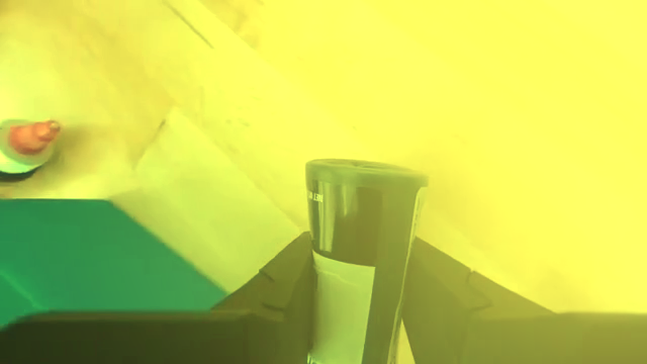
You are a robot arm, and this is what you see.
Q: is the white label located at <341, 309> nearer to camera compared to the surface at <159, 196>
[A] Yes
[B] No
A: A
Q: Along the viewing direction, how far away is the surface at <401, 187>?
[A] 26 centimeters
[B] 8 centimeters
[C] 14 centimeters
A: B
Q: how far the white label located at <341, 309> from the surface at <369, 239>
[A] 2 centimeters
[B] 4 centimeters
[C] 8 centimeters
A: A
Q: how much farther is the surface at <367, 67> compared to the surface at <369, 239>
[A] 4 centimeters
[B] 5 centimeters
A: B
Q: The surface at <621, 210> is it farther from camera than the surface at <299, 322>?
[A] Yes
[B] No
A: A
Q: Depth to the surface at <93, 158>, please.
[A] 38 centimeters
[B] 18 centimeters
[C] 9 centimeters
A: B
